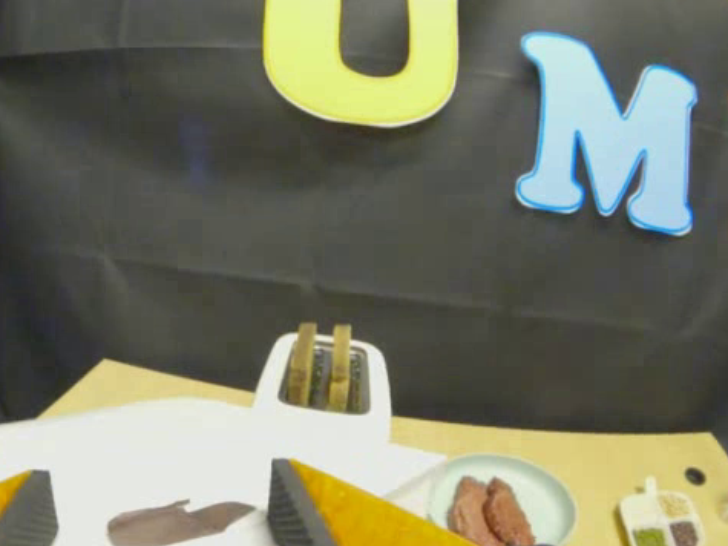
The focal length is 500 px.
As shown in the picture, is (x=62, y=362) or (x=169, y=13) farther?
(x=62, y=362)

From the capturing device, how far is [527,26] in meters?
0.73

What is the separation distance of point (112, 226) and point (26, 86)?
36.4 cm

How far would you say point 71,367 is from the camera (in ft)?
2.58

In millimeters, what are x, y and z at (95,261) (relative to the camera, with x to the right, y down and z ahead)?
(-460, -22, 754)

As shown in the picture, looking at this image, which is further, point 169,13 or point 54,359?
point 54,359

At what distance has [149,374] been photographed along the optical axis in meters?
0.73

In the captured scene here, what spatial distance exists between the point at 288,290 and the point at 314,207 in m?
0.15

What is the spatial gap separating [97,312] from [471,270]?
0.65 m

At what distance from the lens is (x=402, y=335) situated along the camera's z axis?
2.630 ft

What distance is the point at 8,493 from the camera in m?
0.10

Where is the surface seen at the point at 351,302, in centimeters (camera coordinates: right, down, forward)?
(-1.9, 5.4, 79.1)

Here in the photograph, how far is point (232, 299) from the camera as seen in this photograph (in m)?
0.78

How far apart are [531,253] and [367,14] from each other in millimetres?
502

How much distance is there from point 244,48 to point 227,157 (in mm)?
209

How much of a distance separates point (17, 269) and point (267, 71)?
622mm

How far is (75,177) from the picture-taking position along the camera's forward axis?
0.72 m

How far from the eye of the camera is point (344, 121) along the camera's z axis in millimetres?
734

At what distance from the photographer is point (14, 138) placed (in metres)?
0.70

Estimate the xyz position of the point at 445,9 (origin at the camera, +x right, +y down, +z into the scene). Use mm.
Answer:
(185, -478, 718)
